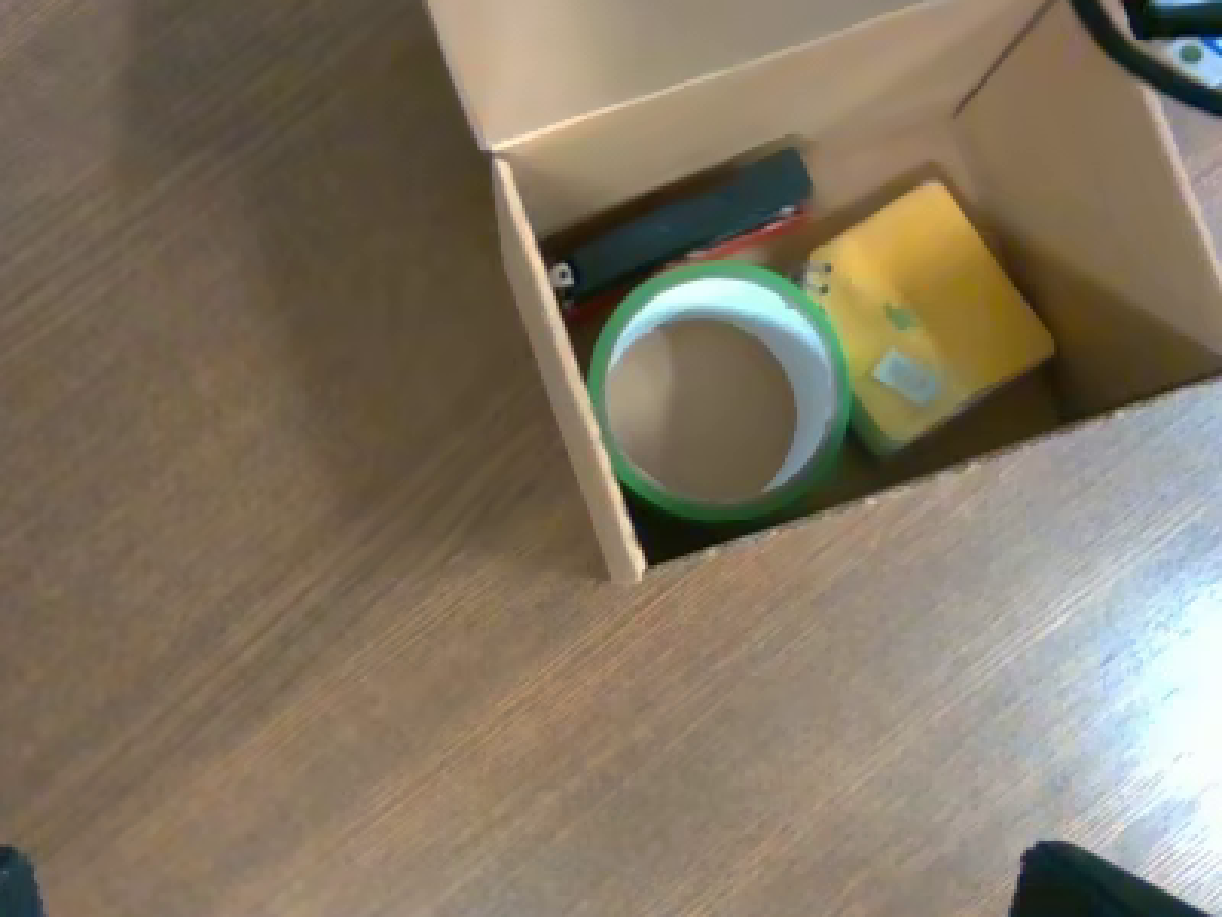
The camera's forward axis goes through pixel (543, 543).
Give three numbers, x, y, z, in cm: the position of the green tape roll relative to the camera, with axes x right, y down, z forward.
(6.7, -8.8, 35.1)
quick one: x, y, z of the yellow notepad from the camera in cm? axes x right, y down, z forward.
(14.7, -7.8, 36.2)
